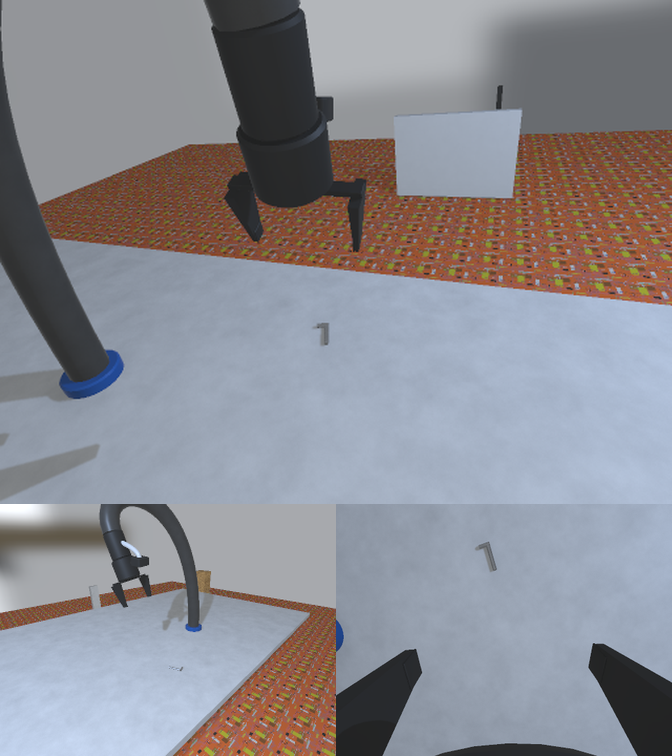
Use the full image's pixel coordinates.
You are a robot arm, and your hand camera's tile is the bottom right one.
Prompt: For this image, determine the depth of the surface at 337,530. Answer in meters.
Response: 0.378 meters

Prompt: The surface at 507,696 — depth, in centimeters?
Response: 38.8 centimeters

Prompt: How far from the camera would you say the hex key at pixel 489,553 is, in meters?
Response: 0.350 meters

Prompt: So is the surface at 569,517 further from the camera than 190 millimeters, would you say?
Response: Yep

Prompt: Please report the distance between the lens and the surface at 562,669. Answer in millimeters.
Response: 370 millimeters

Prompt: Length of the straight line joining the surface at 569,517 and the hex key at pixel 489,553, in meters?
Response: 0.152 meters

